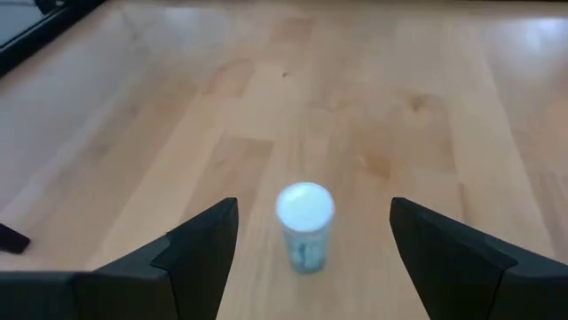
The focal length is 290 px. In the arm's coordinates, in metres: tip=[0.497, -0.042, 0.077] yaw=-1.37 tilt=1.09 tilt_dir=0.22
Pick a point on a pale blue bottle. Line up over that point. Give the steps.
Pale blue bottle: at (305, 226)
Going straight down, the gripper lands at: (311, 239)
Offset right in the image ≈ -0.002 m
Offset up in the image ≈ 0.005 m
Image right, in the arm's axes = (cos(yaw), sin(yaw)) = (cos(-1.37), sin(-1.37)) = (0.199, -0.980)
Image up, in the arm's axes = (-sin(yaw), cos(yaw)) = (0.980, 0.199)
Move = offset right × image right + offset up × image up = -0.002 × (0.199, -0.980) + 0.005 × (0.980, 0.199) = (0.005, 0.003) m
Target = tip + move = (0.497, -0.042) + (0.005, 0.003) = (0.502, -0.039) m
Distance to move = √(0.005² + 0.003²) = 0.006 m
Lined up before moving (within 0.02 m)? 0.006 < 0.02, so yes
